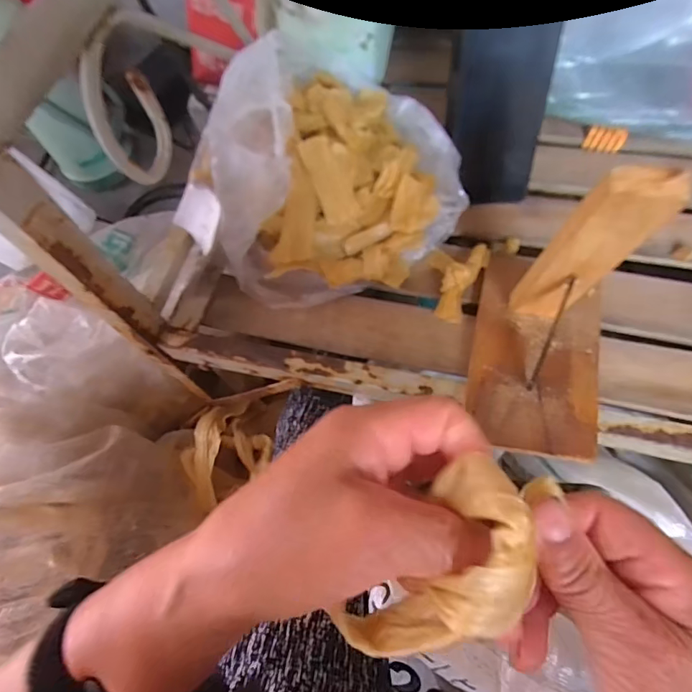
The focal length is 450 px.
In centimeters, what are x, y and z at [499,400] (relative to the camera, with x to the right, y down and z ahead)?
(12.4, 4.4, 36.2)

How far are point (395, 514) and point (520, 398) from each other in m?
0.247

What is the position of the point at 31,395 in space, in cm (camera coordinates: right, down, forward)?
(-37.5, 5.9, 53.7)

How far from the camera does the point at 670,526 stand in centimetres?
33.2

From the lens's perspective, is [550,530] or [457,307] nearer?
[550,530]

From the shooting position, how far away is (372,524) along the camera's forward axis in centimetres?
14.4

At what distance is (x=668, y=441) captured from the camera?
351 mm

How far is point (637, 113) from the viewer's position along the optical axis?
1.494 ft

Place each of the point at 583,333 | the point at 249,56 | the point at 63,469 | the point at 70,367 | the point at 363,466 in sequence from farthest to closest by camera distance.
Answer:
the point at 70,367, the point at 63,469, the point at 249,56, the point at 583,333, the point at 363,466

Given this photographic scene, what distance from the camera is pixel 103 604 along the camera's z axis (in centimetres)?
16.8

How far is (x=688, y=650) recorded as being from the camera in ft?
0.492

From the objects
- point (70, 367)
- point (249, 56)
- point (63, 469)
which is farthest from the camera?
point (70, 367)

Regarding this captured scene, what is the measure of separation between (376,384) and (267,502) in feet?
0.796

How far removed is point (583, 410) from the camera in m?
0.355

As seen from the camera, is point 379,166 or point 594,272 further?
point 379,166

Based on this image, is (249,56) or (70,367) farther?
(70,367)

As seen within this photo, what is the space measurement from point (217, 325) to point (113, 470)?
0.224 meters

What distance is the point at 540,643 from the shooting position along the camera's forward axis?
7.25 inches

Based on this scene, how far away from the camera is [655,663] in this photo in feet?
0.492

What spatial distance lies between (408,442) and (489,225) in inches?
13.47

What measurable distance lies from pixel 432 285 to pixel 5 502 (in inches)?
18.87

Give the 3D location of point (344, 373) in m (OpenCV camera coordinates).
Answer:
(-0.002, 0.024, 0.396)

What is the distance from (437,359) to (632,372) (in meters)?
0.161
